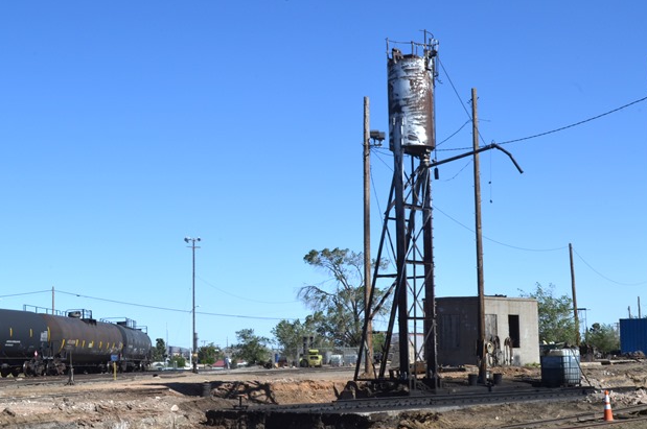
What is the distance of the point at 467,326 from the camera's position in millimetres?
46912

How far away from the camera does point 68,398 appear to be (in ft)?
85.6

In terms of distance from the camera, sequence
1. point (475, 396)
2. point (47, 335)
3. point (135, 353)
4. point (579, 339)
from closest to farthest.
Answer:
point (475, 396) → point (47, 335) → point (135, 353) → point (579, 339)

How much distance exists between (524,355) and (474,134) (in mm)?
18734

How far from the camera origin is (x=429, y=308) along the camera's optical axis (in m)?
28.4

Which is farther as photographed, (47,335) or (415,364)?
(47,335)

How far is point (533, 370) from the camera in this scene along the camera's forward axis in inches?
1777

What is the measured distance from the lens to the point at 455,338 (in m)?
47.2

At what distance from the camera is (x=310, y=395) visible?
110ft

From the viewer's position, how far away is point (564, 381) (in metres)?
30.7

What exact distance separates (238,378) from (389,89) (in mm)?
18015

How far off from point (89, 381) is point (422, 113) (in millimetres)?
20078

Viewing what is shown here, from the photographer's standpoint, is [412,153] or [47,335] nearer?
[412,153]

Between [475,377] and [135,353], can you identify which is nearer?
[475,377]

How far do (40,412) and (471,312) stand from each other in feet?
91.9

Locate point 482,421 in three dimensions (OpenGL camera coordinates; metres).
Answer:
(3.94, -5.13, -22.39)

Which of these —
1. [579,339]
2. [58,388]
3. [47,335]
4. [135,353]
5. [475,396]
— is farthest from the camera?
[579,339]

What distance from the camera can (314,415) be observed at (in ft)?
70.5

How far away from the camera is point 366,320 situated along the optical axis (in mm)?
28243

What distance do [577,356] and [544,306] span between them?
4640 centimetres

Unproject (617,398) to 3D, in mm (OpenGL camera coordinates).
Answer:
(9077, -5686, -27966)

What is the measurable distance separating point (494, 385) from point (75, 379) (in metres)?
20.6

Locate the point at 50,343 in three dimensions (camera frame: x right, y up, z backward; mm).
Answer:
(-14875, -7066, -48894)
